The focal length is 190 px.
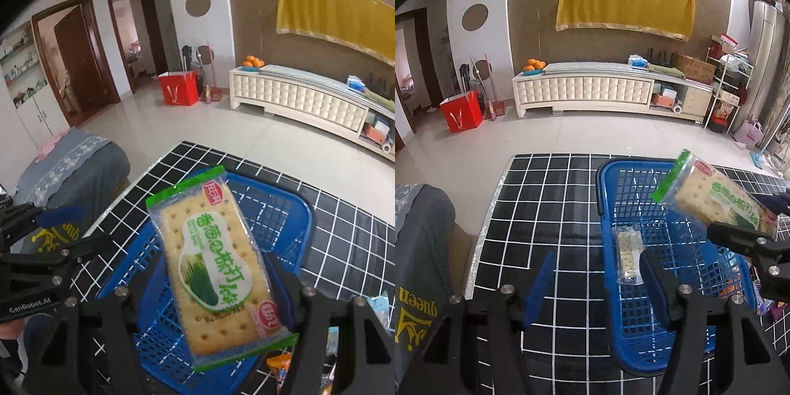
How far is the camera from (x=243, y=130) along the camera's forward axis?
4.319ft

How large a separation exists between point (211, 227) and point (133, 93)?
3223 mm

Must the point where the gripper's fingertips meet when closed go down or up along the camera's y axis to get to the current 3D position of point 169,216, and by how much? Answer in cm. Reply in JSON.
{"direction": "up", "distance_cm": 3.0}

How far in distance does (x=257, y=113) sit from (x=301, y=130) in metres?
0.422

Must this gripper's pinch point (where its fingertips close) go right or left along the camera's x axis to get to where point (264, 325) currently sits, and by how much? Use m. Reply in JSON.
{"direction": "right", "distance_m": 0.020}

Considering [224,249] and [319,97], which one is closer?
[224,249]

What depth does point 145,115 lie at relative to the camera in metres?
1.837

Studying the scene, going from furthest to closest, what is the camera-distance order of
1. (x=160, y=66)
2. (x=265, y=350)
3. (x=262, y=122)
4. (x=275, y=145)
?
1. (x=160, y=66)
2. (x=262, y=122)
3. (x=275, y=145)
4. (x=265, y=350)

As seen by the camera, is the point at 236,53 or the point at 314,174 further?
the point at 236,53

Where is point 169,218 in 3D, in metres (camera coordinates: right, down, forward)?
(-0.020, 0.014, 0.129)

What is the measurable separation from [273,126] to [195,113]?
727 millimetres

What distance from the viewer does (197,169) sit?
45.9 cm

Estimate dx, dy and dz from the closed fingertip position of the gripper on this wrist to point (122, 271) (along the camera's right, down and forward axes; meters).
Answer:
(-0.102, 0.040, 0.064)

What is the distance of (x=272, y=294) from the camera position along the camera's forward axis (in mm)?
83

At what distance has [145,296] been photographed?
76 millimetres

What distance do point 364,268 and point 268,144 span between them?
1086mm

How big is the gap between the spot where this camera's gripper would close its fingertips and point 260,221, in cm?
22.7

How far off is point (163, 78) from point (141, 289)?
78.38 inches

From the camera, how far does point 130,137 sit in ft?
5.163

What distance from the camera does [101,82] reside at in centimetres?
222.8

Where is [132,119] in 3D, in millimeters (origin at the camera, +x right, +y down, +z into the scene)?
(-739, -866, 1851)

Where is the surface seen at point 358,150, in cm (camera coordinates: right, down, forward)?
(122.9, -39.4, 100.9)

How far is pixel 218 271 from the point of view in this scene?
0.320 ft

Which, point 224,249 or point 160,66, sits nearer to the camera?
point 224,249

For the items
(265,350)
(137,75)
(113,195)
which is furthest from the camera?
(137,75)

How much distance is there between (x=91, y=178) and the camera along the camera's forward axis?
59.8 cm

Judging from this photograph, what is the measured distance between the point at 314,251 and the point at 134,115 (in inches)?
84.94
